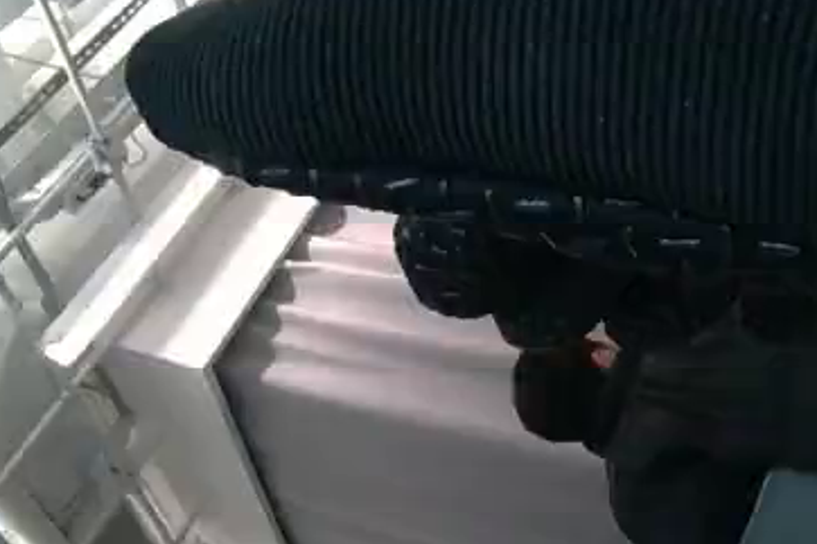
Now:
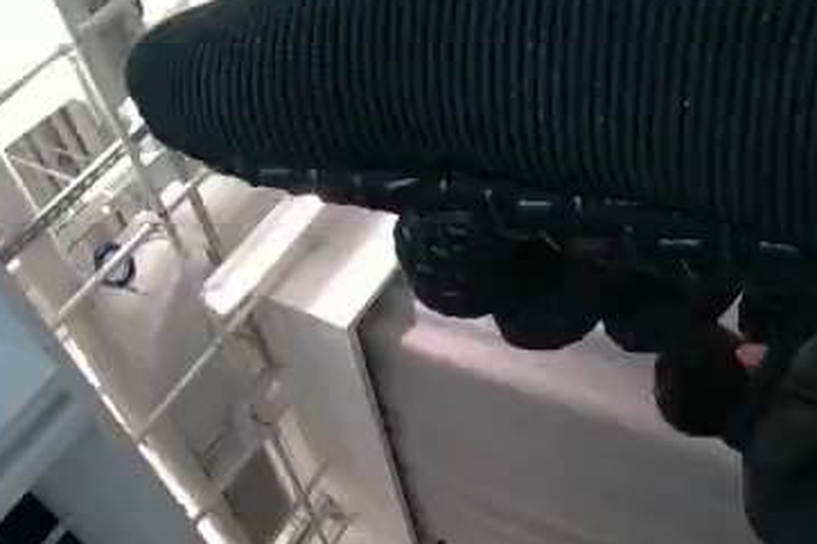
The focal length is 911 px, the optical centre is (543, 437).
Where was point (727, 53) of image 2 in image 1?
on the gripper
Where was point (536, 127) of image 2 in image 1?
on the gripper
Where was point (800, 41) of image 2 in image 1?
on the gripper
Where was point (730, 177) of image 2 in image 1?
on the gripper
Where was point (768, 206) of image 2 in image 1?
on the gripper
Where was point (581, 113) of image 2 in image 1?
on the gripper
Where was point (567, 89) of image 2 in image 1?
on the gripper
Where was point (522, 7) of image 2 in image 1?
on the gripper
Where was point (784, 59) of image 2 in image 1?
on the gripper
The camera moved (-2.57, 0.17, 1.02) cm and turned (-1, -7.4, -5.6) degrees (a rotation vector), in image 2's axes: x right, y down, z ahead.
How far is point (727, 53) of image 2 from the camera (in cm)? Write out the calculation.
Same point in image 1: it moves with the camera, so can't triangulate
Depth by eye ≈ 5.8 cm
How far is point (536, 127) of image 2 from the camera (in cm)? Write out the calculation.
Same point in image 1: it moves with the camera, so can't triangulate
Depth by eye ≈ 6.5 cm
